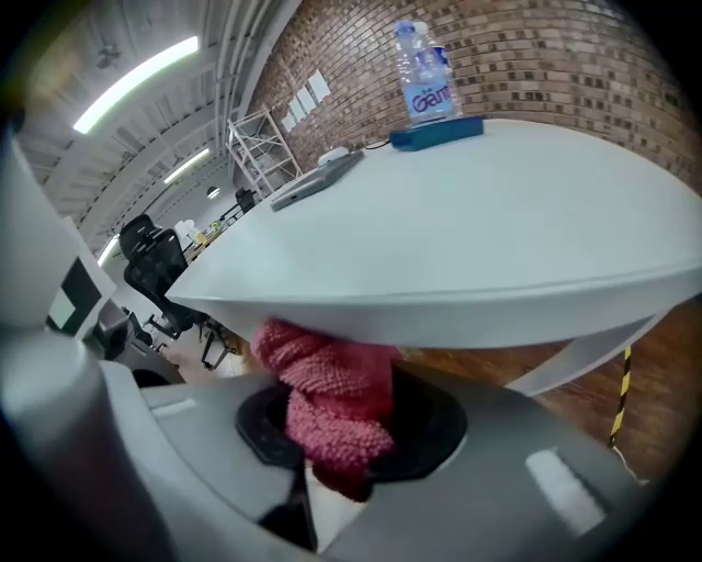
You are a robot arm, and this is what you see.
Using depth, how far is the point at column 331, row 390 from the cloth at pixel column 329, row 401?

Estimated: 0.005 metres.

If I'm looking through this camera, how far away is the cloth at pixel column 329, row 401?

Maybe 0.059 metres.

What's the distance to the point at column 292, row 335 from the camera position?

Around 0.076 metres.

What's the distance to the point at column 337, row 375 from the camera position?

I'd estimate 0.064 metres.

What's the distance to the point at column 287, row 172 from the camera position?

The depth is 2.668 metres.

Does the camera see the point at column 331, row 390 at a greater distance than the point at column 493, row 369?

no

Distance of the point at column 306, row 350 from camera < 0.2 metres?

yes

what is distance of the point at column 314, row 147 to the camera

I'd estimate 1.800 metres.

